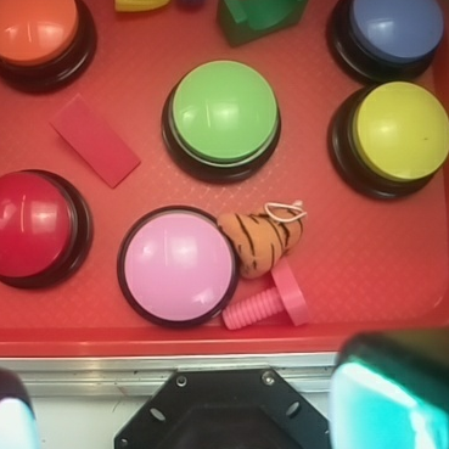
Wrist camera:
Is pulling the red button @ <24, 224> to the left in the photo a way to move it away from the red wedge block @ <94, 139>?
Yes
If a cursor that belongs on the red button @ <24, 224> sat on the red wedge block @ <94, 139> instead, which way would it be off, left or right?
Right
